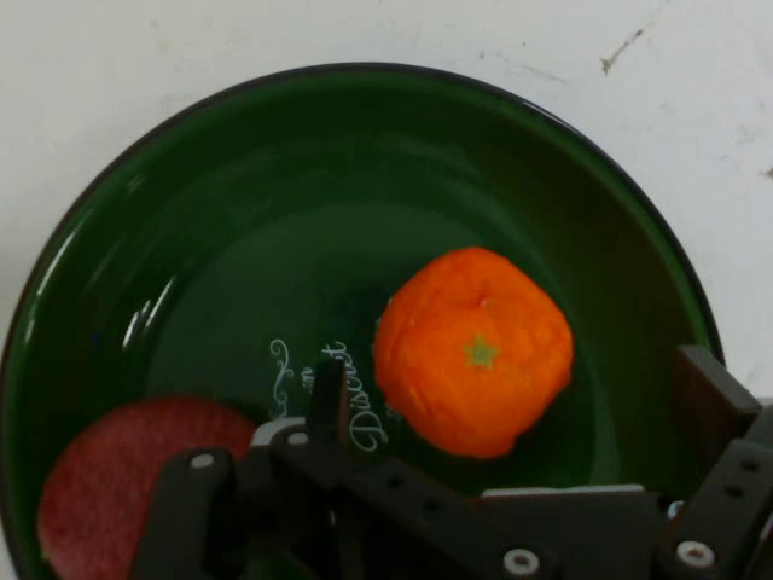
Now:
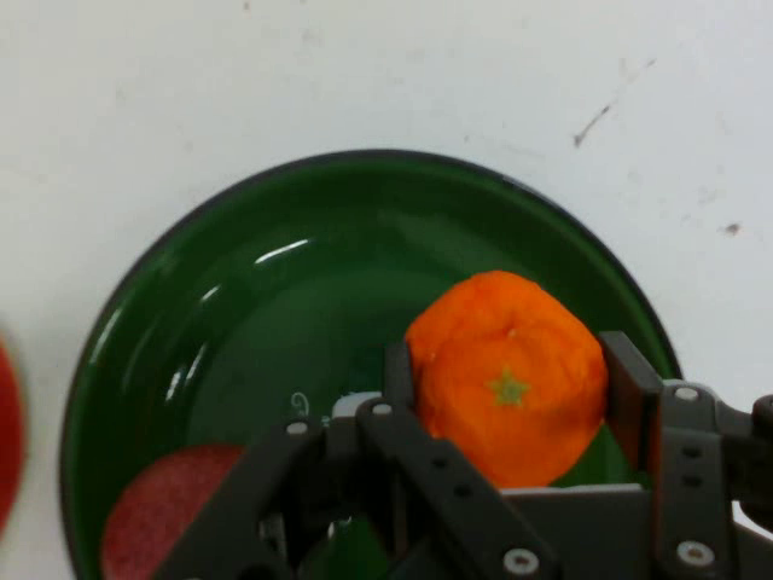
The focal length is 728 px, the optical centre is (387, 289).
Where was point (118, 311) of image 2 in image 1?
[72, 235]
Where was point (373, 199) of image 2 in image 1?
[372, 120]
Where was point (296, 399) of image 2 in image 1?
[275, 346]
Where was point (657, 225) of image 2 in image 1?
[691, 165]
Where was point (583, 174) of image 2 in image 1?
[612, 104]
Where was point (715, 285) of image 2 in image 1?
[752, 236]
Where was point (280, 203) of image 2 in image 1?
[264, 118]
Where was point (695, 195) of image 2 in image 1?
[735, 133]
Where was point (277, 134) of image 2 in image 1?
[262, 41]
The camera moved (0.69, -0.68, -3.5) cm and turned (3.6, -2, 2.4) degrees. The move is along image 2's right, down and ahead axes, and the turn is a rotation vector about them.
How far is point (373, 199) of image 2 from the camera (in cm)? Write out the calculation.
Match in image 1: (372, 120)
Lens distortion: small
Without the rotation = (372, 120) rotated by (-3.6, 2, -2.4) degrees = (391, 168)
Disparity in y = 168 - 199 = -31 px
Pixels from centre = 168 - 289 = -121 px
Depth = (focal length * move down - pixels from centre * move ahead) / disparity = (728 * (-0.68) - (-121) * (-3.5)) / (-31) = (-495.04 - 423.5) / (-31) = -918.54 / (-31) = 29.6 cm
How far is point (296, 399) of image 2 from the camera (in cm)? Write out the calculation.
Match in image 1: (275, 346)
Lens distortion: small
Without the rotation = (275, 346) rotated by (-3.6, 2, -2.4) degrees = (304, 396)
Disparity in x = 304 - 296 = 8 px, too small to triangulate
Depth ~ 28.9 cm
